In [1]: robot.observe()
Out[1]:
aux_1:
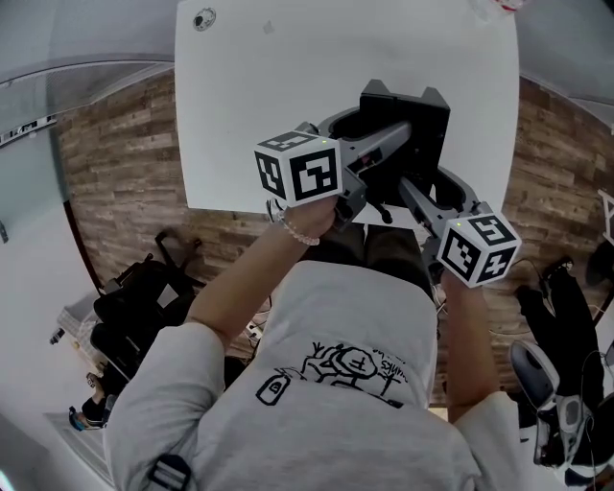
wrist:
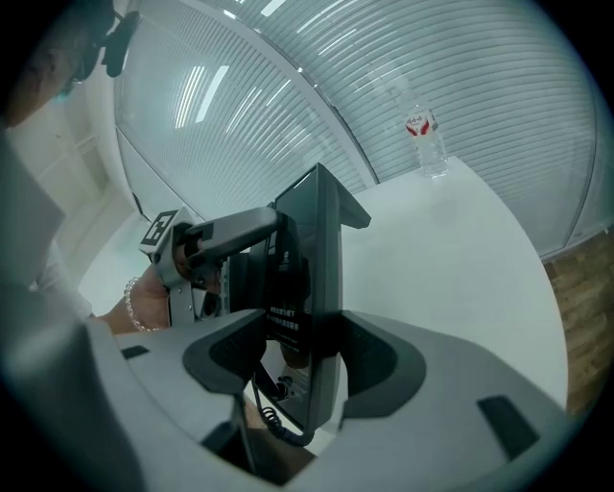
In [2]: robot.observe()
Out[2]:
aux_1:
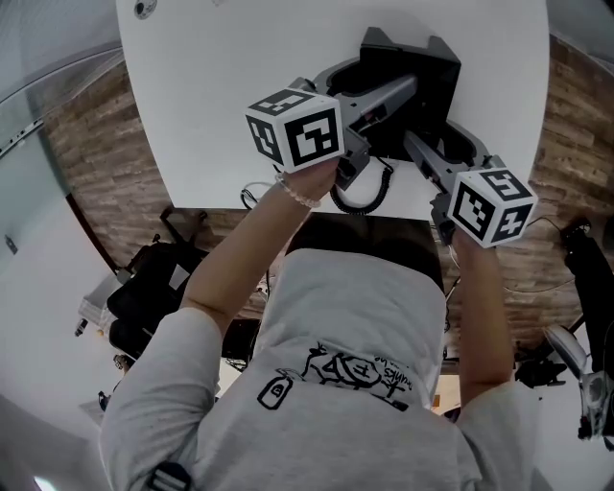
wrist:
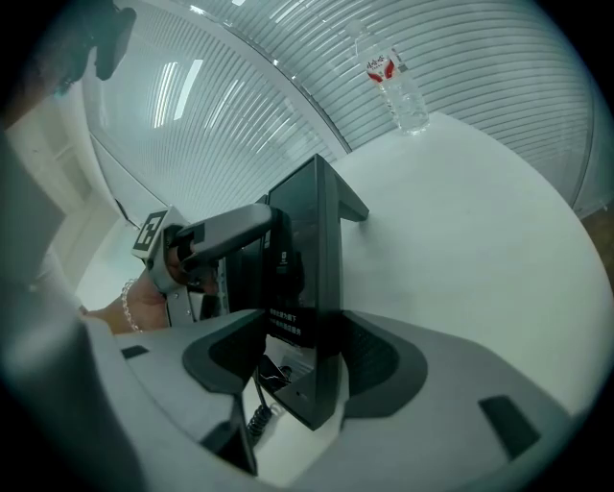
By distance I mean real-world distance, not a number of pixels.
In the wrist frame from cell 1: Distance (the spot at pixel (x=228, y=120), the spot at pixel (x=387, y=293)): 688 mm
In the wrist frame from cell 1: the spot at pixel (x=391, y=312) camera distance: 188 mm
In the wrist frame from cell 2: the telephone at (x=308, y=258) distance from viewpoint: 95 mm
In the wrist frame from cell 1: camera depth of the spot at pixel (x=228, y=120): 391 mm
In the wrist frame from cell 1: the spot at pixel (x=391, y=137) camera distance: 318 mm
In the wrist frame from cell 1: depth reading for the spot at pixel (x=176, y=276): 119 mm
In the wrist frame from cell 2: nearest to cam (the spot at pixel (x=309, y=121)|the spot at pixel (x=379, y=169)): the spot at pixel (x=379, y=169)
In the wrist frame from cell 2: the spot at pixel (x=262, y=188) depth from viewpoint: 548 mm
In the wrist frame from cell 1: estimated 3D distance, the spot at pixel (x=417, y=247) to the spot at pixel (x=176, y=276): 343 mm
